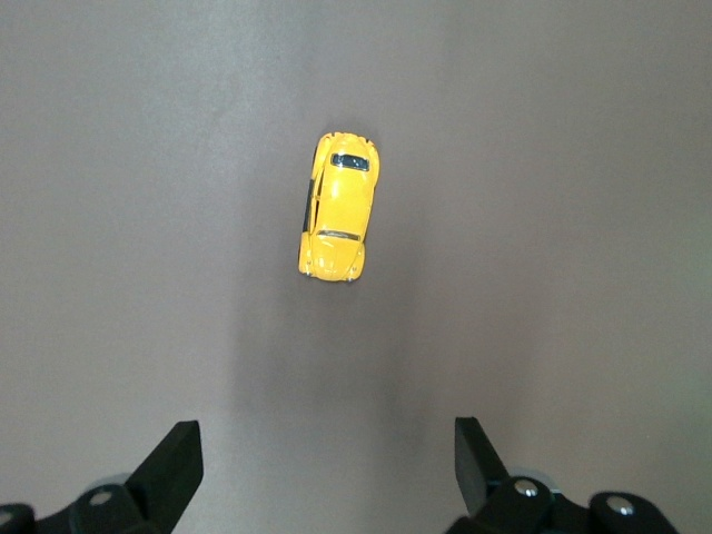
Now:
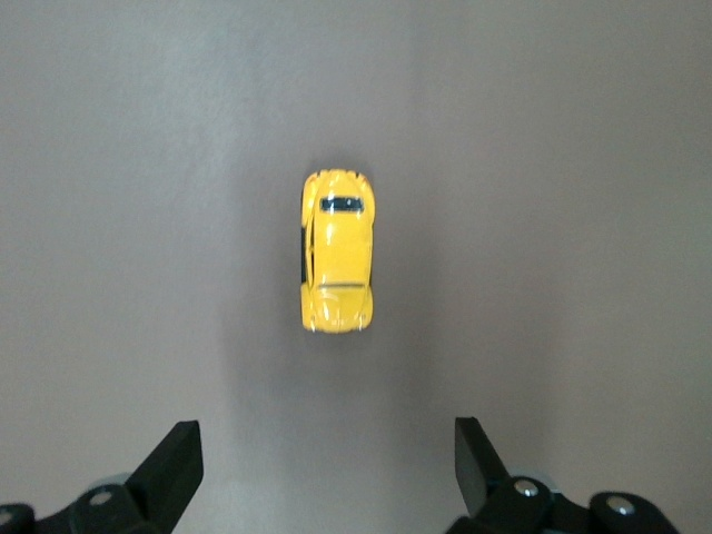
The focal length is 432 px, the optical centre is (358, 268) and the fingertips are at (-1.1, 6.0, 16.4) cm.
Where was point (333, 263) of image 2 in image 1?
[335, 213]
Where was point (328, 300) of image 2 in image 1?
[325, 247]
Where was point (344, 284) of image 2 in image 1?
[341, 233]
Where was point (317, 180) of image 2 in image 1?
[331, 139]
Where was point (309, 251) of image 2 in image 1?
[315, 200]
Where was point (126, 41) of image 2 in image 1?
out of view
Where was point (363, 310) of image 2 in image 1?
[354, 263]
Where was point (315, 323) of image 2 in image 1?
[310, 268]
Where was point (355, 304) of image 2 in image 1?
[348, 255]
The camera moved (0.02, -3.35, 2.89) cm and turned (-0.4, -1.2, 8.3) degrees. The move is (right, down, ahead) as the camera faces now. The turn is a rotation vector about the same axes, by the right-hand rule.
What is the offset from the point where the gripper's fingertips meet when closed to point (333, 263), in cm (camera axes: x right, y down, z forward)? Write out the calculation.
In image 1: (335, 213)
Lens distortion: small
Corrected for the turn = (335, 213) rotated by (0.4, 1.2, -8.3) degrees = (336, 213)
Shift in y = 213 - 263 = -50 px
Pixels from centre = 213 - 268 = -55 px
Depth = (focal length * move down - pixels from centre * move ahead) / shift = (432 * (-3.35) - (-55) * 2.89) / (-50) = (-1447.2 - (-158.95)) / (-50) = -1288.25 / (-50) = 25.8 cm
Right of the camera = (x - centre x) * depth / focal length = (333 - 358) * 25.8 / 432 = -1.5 cm
Down from the camera = (y - centre y) * depth / focal length = (263 - 268) * 25.8 / 432 = -0.3 cm
Offset = (right, down, depth) - fingertips = (-1.5, -0.3, 25.8) - (-1.1, 6.0, 16.4) = (-0.4, -6.3, 9.4) cm
If I closed now, would that point be between the fingertips? no
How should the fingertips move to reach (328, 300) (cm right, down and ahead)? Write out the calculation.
In image 1: (325, 247)
Lens distortion: small
Corrected for the turn = (325, 247) rotated by (0.4, 1.2, -8.3) degrees = (331, 248)
Shift in y = 248 - 300 = -52 px
Pixels from centre = 248 - 268 = -20 px
Depth = (focal length * move down - pixels from centre * move ahead) / shift = (432 * (-3.35) - (-20) * 2.89) / (-52) = (-1447.2 - (-57.8)) / (-52) = -1389.4 / (-52) = 26.7 cm
Right of the camera = (x - centre x) * depth / focal length = (328 - 358) * 26.7 / 432 = -1.9 cm
Down from the camera = (y - centre y) * depth / focal length = (300 - 268) * 26.7 / 432 = 2.0 cm
Offset = (right, down, depth) - fingertips = (-1.9, 2.0, 26.7) - (-1.1, 6.0, 16.4) = (-0.8, -4.0, 10.3) cm
If I closed now, would that point be between the fingertips? no
